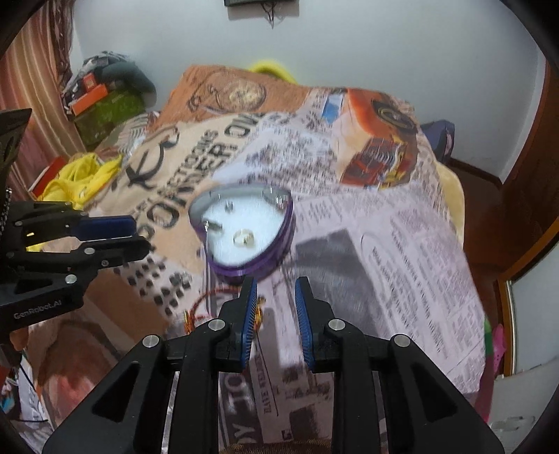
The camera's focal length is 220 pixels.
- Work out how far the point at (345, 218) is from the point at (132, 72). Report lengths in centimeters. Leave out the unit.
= 172.1
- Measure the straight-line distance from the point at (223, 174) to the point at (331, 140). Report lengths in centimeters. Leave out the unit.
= 18.6
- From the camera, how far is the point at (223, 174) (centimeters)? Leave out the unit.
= 24.9
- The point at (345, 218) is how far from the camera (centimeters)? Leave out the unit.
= 21.8
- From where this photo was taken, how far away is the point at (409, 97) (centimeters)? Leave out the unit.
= 96.3
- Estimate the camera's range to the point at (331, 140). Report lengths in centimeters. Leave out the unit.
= 32.0
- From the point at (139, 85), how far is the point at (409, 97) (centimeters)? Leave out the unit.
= 188.1
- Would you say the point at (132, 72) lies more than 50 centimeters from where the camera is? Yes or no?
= Yes.
